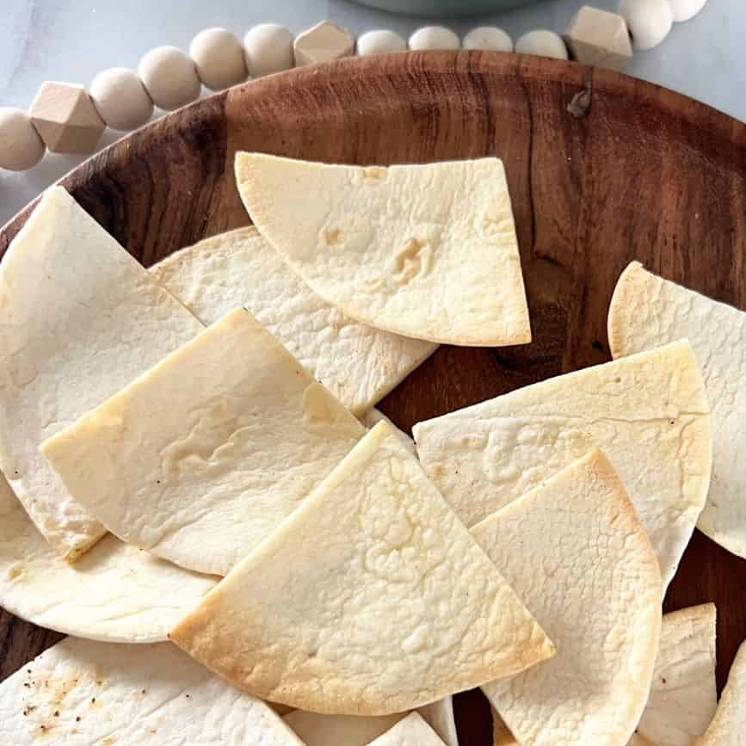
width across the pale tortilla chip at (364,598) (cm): 8.8
